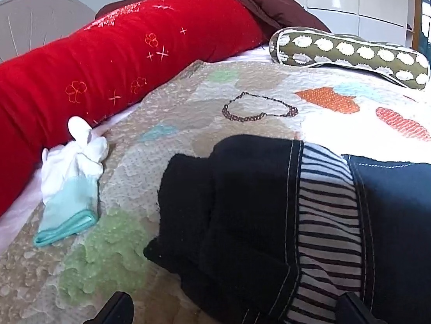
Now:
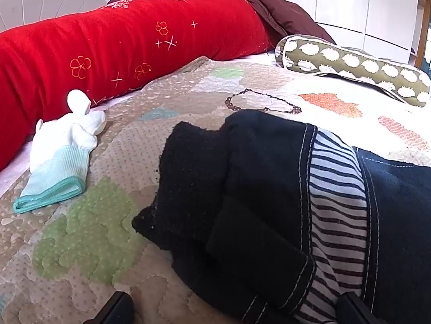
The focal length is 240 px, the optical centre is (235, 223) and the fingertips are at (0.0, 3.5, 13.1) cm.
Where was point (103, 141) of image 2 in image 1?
[109, 166]
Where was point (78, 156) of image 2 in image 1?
[86, 186]
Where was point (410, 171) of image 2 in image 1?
[406, 171]
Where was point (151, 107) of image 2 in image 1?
[151, 124]
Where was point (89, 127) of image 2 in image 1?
[93, 155]
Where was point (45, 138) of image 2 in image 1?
[53, 172]
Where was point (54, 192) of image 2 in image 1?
[69, 225]
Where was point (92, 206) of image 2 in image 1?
[106, 235]
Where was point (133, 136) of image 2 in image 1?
[137, 161]
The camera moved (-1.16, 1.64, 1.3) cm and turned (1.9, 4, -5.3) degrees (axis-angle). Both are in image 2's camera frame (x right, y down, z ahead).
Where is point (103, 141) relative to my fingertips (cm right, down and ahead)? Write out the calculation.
Same point in image 1: (109, 166)
Lens distortion: too large to triangulate
Estimated depth ≈ 20.5 cm
Right of the camera ≈ -13.2 cm
Down from the camera ≈ -8.2 cm
From the fingertips = (right, down, depth) - fingertips = (-13.2, -8.2, 20.5) - (0.0, 3.5, 13.1) = (-13.2, -11.7, 7.4) cm
Between the fingers? no
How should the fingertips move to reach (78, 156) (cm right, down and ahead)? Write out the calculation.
Same point in image 1: (86, 186)
Lens distortion: too large to triangulate
Estimated depth ≈ 17.7 cm
Right of the camera ≈ -14.2 cm
Down from the camera ≈ -6.0 cm
From the fingertips = (right, down, depth) - fingertips = (-14.2, -6.0, 17.7) - (0.0, 3.5, 13.1) = (-14.2, -9.5, 4.6) cm
Between the fingers? no
